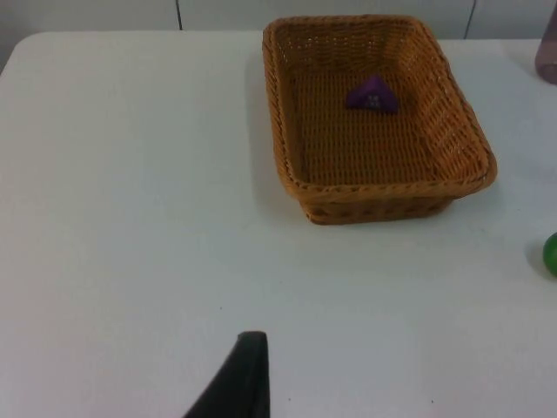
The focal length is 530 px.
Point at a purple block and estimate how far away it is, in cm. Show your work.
Pixel: (372, 95)
Endpoints: (351, 90), (394, 95)
Apparent size = sqrt((394 - 351)^2 + (95 - 90)^2) = 43 px
Actual size ≈ 5.1 cm
Distance from the camera = focal length * actual size / apparent size = 530 * 5.1 / 43 = 62.9 cm
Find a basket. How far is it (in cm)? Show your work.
Pixel: (354, 165)
Endpoints: (272, 126), (468, 104)
Apparent size = sqrt((468 - 272)^2 + (126 - 104)^2) = 197 px
Actual size ≈ 20.5 cm
Distance from the camera = focal length * actual size / apparent size = 530 * 20.5 / 197 = 55.2 cm
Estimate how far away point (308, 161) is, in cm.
58.1
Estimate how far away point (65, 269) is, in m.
0.492
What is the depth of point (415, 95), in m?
0.648
